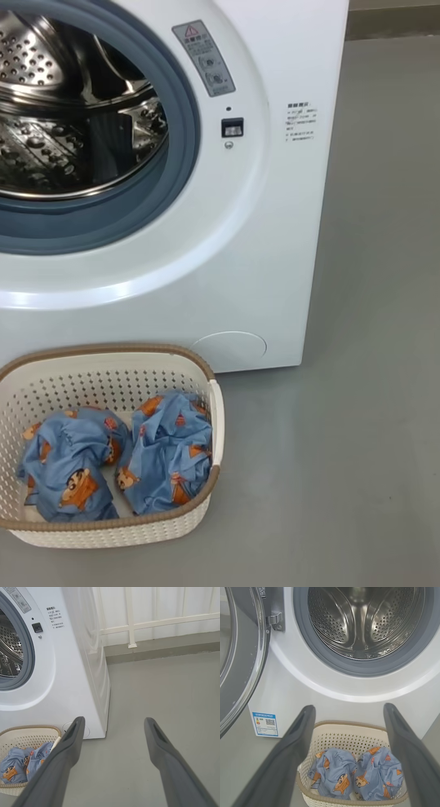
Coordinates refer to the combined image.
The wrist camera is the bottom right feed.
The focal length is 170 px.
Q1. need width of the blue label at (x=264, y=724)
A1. 70 millimetres

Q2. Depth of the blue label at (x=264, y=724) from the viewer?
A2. 537 millimetres

